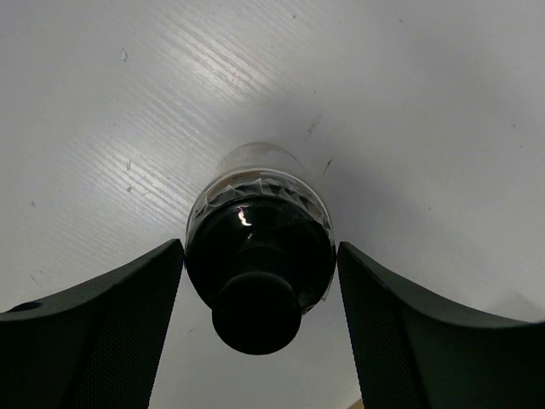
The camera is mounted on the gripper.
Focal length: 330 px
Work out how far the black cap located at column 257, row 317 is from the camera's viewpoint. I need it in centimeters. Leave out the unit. 9.5
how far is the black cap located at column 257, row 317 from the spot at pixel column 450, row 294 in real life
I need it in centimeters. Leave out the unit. 20.9
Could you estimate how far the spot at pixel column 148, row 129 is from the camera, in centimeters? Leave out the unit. 20.4
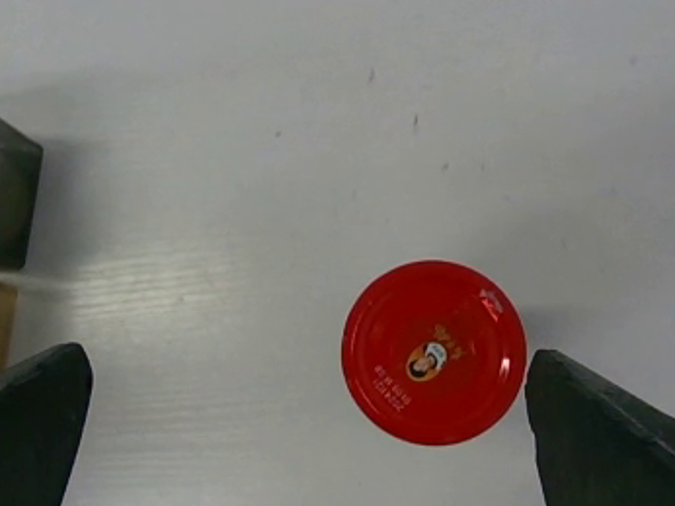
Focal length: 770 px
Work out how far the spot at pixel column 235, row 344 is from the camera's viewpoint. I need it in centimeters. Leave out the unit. 41.5
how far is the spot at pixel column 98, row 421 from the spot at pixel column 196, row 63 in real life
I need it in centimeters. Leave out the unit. 20.7
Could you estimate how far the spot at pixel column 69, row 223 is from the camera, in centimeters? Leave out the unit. 43.3
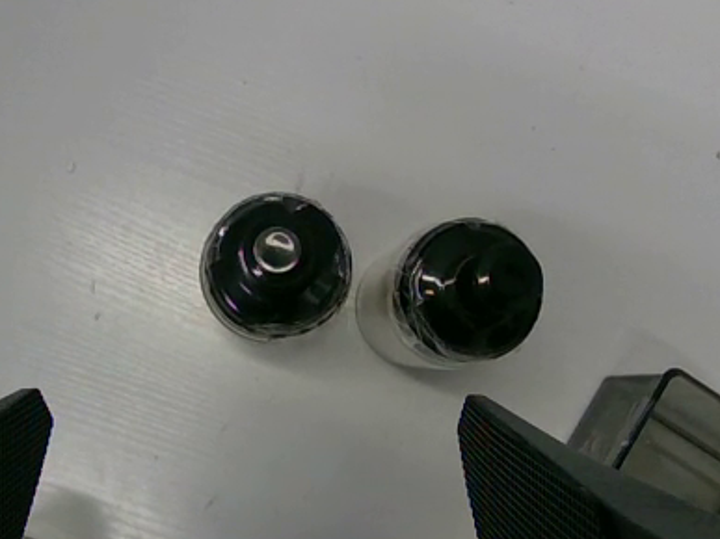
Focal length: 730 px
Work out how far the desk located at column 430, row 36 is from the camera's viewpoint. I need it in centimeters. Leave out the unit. 41.0
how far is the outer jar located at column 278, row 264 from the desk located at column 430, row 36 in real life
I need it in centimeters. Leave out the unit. 20.6
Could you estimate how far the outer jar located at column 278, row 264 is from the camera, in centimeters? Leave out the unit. 26.0
